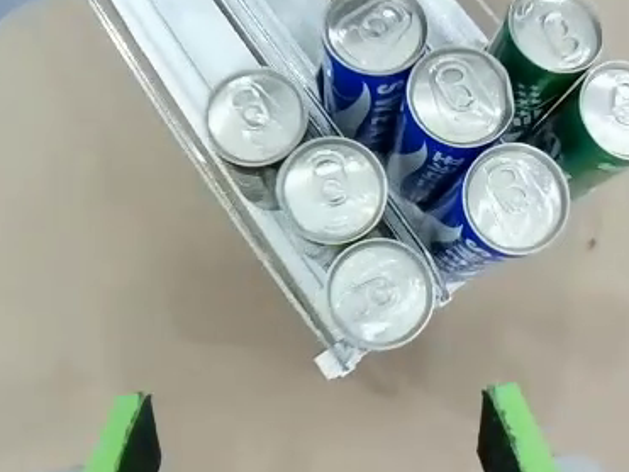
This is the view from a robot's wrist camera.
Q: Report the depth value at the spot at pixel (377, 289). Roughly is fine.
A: The distance between the lens and the spot at pixel (377, 289) is 28 centimetres.
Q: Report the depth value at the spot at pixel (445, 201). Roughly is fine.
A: The distance between the lens and the spot at pixel (445, 201) is 34 centimetres.
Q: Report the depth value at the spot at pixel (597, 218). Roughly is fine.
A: The distance between the lens and the spot at pixel (597, 218) is 41 centimetres.
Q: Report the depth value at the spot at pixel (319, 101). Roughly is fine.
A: The distance between the lens and the spot at pixel (319, 101) is 41 centimetres.
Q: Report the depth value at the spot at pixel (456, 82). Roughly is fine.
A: The distance between the lens and the spot at pixel (456, 82) is 28 centimetres.
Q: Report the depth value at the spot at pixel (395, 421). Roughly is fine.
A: The distance between the lens and the spot at pixel (395, 421) is 39 centimetres.
